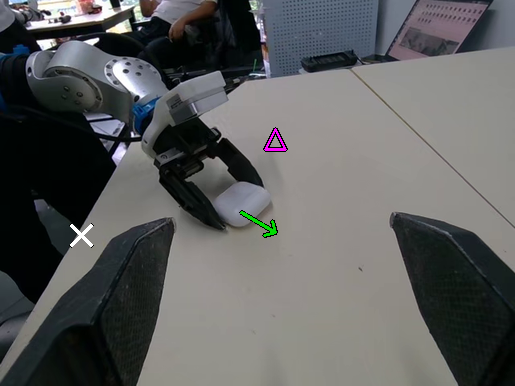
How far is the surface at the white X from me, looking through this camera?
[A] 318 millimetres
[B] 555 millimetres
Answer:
A
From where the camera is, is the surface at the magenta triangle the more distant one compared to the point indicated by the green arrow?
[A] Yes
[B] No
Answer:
A
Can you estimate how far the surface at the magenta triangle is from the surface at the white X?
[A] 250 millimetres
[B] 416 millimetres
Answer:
A
